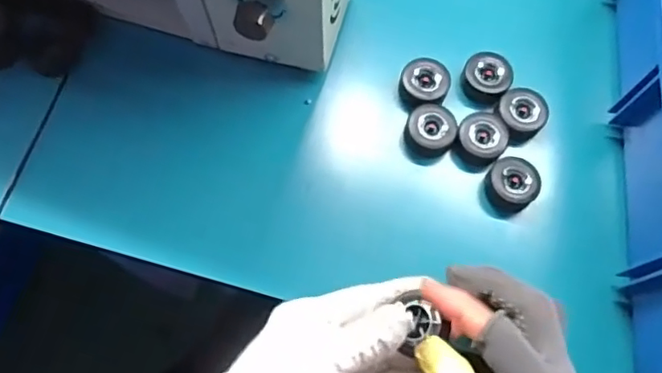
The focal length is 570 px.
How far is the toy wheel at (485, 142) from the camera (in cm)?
43.3
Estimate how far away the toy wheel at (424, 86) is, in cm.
45.2
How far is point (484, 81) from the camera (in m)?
0.439
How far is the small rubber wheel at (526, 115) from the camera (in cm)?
44.6
